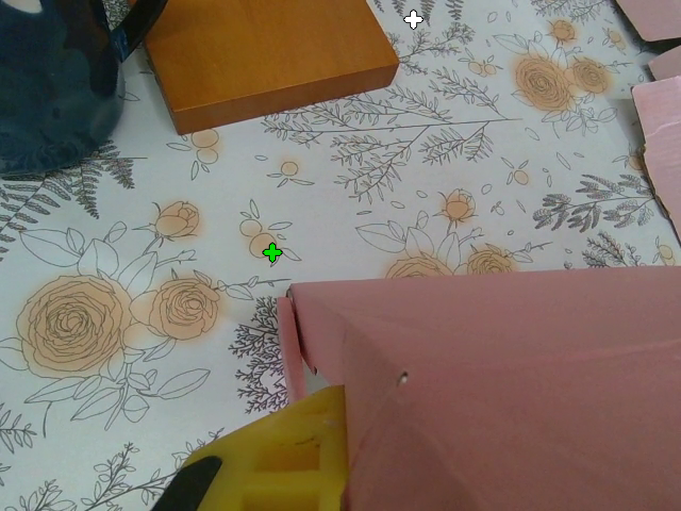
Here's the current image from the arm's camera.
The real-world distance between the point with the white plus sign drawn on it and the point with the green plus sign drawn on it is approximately 179 millimeters.
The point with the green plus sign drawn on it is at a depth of 190 millimeters.
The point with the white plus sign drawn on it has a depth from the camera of 258 millimeters.
